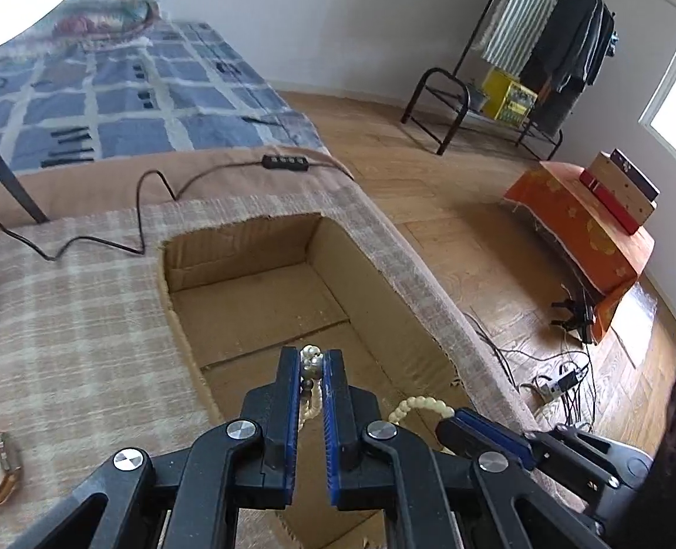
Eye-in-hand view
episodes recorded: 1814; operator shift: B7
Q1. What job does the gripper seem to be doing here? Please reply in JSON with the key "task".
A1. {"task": "holding a string of beads over an open cardboard box"}

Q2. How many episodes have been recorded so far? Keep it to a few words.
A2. 1814 episodes

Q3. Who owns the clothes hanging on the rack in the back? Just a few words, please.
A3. Can't tell from the photo.

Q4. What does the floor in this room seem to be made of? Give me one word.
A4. Wood

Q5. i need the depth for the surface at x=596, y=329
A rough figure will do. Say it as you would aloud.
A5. one hundred sixteen centimetres

